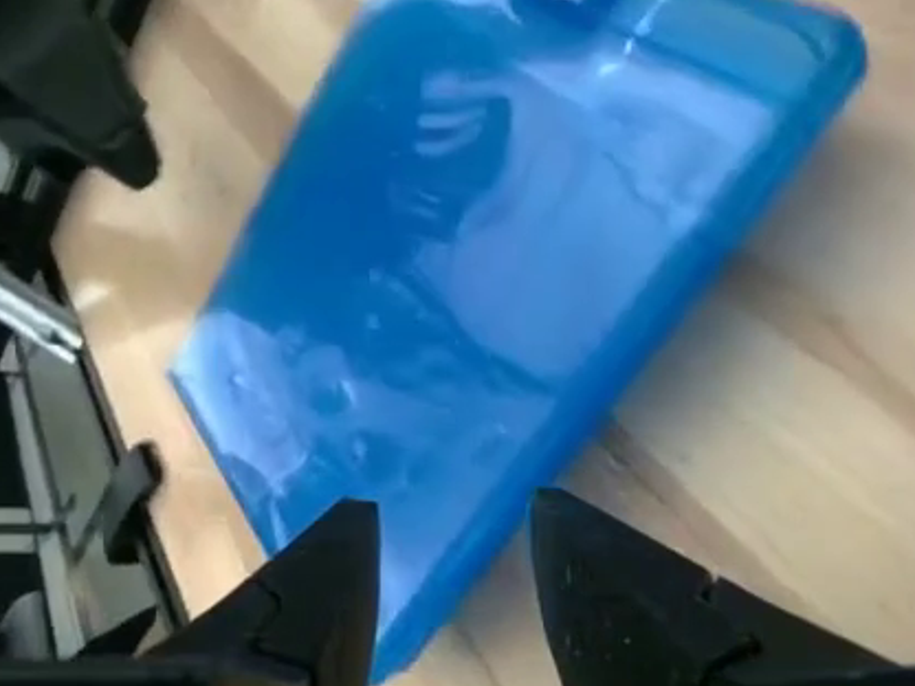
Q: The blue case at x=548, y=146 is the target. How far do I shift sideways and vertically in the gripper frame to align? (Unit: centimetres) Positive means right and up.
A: 2.3, 5.2
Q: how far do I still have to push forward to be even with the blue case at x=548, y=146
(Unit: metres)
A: 0.062
